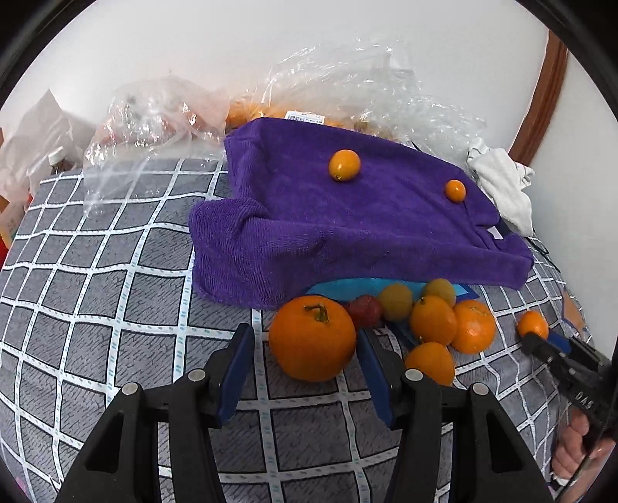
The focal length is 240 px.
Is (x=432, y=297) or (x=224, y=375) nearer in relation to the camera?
(x=224, y=375)

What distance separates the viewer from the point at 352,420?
4.00 inches

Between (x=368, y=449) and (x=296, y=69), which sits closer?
(x=368, y=449)

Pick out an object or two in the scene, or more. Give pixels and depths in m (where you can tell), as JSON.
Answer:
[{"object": "stemmed orange", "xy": [312, 339], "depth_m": 0.097}, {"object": "plain white wall", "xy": [192, 46]}]

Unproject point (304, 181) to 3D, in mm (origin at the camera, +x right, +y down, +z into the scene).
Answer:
(0, -84, 221)

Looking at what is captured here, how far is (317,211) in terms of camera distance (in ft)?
0.640

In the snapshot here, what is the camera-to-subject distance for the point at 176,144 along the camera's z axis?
20.4 cm

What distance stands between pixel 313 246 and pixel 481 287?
0.609ft

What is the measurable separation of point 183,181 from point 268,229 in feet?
0.424

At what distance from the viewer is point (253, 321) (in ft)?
0.422

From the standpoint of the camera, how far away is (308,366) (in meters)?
0.097

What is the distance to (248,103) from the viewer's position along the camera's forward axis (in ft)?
0.964

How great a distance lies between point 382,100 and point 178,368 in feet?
1.508

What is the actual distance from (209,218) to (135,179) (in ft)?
0.463

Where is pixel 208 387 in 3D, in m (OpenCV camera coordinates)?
(-0.033, 0.041, 0.069)

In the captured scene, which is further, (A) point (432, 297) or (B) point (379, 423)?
(A) point (432, 297)

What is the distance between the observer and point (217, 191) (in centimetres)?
19.0

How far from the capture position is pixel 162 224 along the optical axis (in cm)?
15.3
